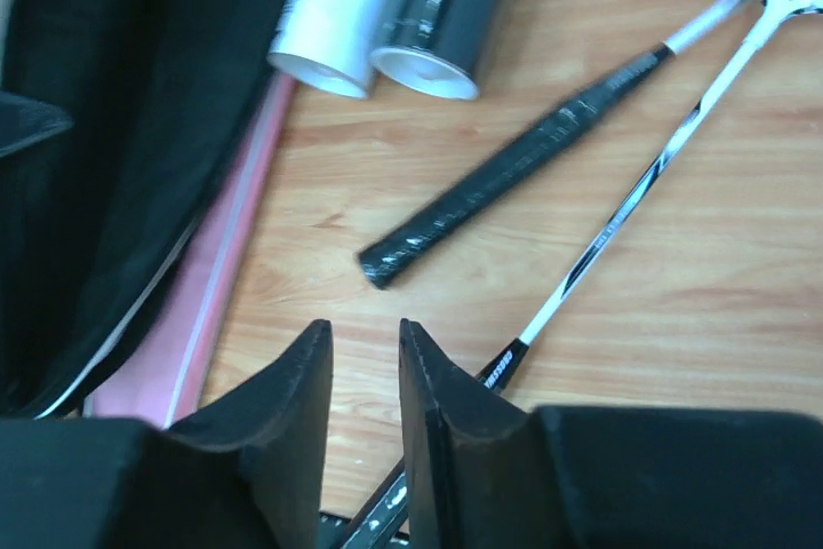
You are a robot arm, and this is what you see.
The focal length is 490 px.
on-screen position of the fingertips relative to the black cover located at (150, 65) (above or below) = Below
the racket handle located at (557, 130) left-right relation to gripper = Right
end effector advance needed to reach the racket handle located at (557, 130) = 0.152 metres
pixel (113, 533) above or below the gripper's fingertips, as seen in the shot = Below
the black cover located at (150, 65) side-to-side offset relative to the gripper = 0.152 metres to the left
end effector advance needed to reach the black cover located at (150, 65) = 0.260 metres
